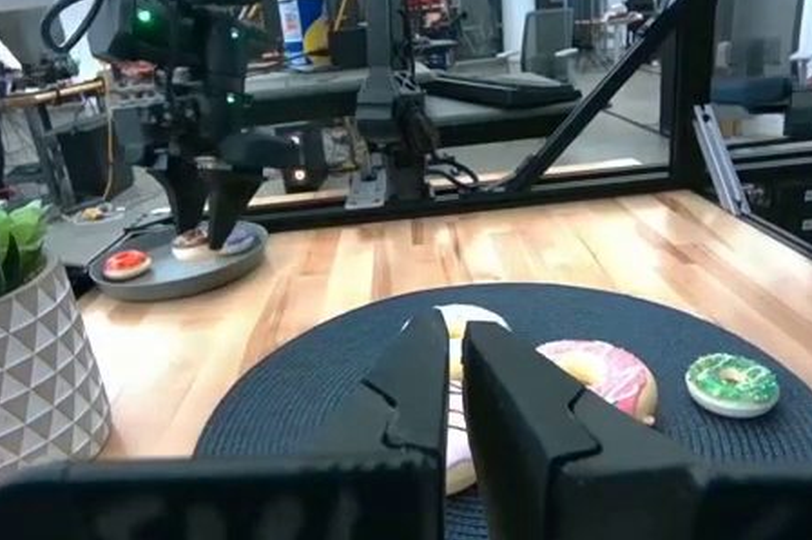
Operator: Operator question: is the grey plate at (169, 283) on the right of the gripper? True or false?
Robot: false
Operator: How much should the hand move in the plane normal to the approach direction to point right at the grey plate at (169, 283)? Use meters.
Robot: left by 0.212 m, down by 0.152 m
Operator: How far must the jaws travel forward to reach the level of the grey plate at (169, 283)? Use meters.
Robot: roughly 0.356 m
